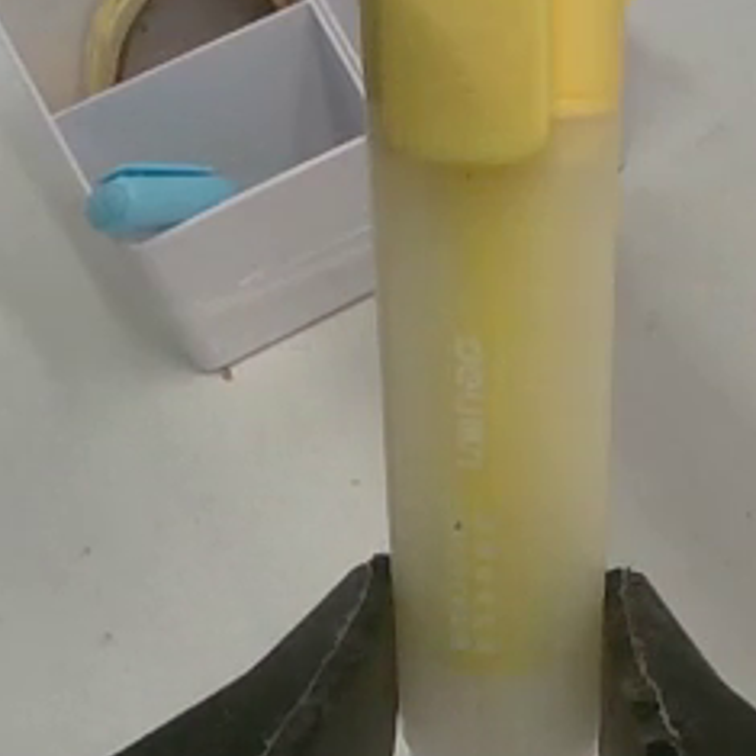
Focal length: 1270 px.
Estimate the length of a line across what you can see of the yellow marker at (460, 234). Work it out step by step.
Actual size ≈ 2.2 cm
Opposite edges: (378, 234), (612, 234)
Apparent size = 612 - 378 = 234 px
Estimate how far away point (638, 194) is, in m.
0.48
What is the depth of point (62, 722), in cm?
38.7
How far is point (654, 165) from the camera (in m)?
0.48
